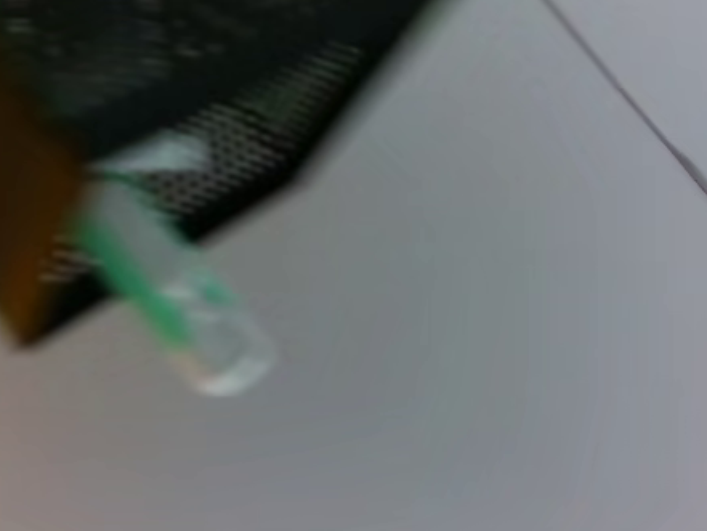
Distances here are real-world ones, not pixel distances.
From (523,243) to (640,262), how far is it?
0.186ft

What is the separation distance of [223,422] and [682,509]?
19.3 centimetres

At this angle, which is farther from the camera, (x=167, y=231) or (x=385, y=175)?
(x=385, y=175)

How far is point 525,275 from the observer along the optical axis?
42.6cm

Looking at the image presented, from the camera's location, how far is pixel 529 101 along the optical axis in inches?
18.09

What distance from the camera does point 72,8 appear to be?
13.0 centimetres

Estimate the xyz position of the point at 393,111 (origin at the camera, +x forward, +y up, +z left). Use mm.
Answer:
(437, 69, -18)

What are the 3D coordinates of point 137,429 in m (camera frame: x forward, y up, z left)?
(0.361, -0.061, 0.081)

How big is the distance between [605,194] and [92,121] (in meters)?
0.36

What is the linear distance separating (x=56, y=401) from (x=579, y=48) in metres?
0.30

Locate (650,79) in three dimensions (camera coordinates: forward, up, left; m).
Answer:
(0.486, 0.091, -0.145)

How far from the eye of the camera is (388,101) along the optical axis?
0.44 m

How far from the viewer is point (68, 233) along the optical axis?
0.452ft

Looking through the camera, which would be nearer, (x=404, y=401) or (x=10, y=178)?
(x=10, y=178)

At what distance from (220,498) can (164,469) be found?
0.02 m

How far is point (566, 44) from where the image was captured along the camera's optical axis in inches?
18.80

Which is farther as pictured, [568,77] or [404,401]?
[568,77]

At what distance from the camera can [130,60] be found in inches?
5.09

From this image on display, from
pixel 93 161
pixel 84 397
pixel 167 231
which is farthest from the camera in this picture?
pixel 84 397

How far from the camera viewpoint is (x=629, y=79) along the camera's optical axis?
0.48 m

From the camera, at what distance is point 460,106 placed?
44.8 centimetres

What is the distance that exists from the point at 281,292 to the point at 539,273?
0.12 m

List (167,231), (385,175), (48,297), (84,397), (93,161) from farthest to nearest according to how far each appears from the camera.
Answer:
(385,175), (84,397), (167,231), (48,297), (93,161)
